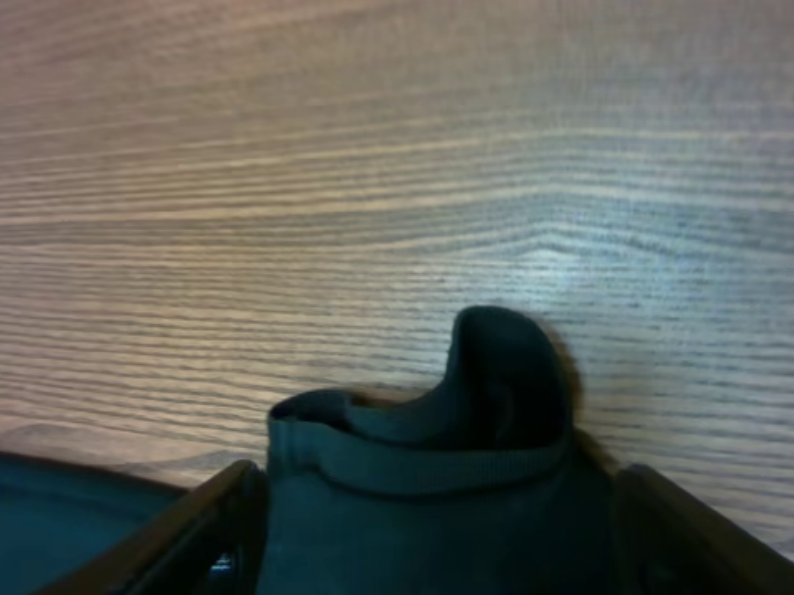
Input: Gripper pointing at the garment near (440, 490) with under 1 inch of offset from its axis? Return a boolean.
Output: false
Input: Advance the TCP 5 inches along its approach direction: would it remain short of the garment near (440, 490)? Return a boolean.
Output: false
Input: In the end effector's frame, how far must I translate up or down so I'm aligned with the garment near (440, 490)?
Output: 2.4 inches down
